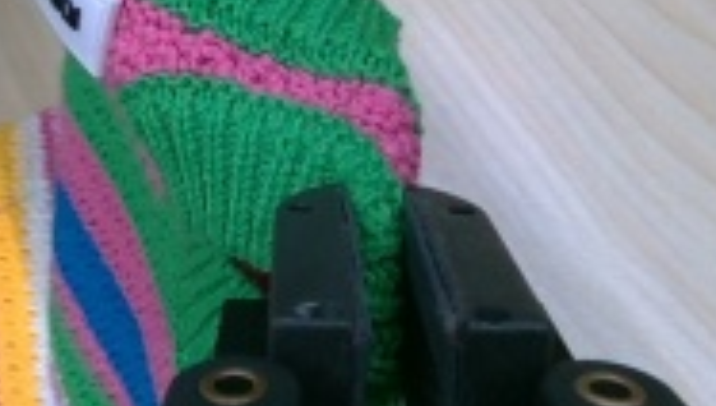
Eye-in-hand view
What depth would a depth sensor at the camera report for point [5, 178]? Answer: 23.5 centimetres
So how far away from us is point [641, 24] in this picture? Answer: 25.6 centimetres
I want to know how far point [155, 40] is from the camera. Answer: 10.1 centimetres
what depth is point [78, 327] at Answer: 20.6 centimetres
